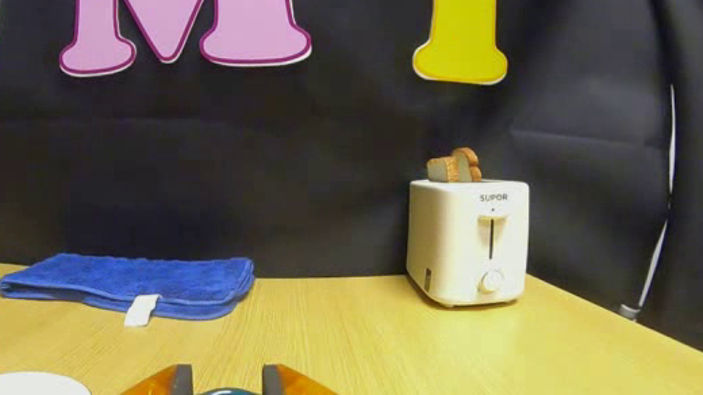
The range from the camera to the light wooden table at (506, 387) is 30.3 centimetres.
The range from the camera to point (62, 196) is 57.9 centimetres.
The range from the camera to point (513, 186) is 46.2 centimetres.
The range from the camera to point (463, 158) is 56.1 centimetres.
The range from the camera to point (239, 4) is 54.8 centimetres.
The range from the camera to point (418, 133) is 64.3 centimetres.
